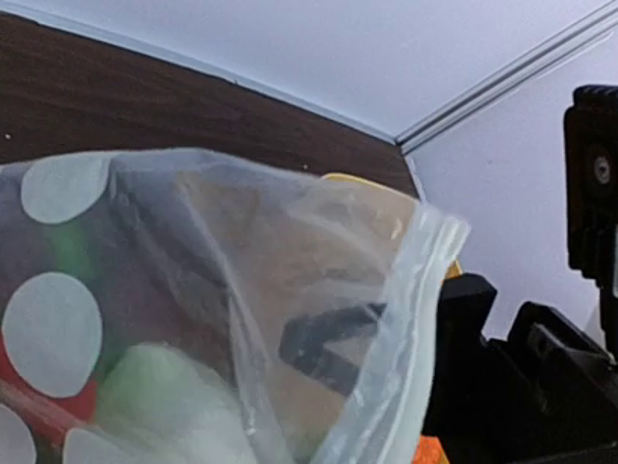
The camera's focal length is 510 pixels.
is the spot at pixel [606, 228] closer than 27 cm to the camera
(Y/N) Y
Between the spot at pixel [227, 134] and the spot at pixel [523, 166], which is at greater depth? The spot at pixel [523, 166]
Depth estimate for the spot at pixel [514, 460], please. 14.3 cm
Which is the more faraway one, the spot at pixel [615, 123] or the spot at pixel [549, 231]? The spot at pixel [549, 231]
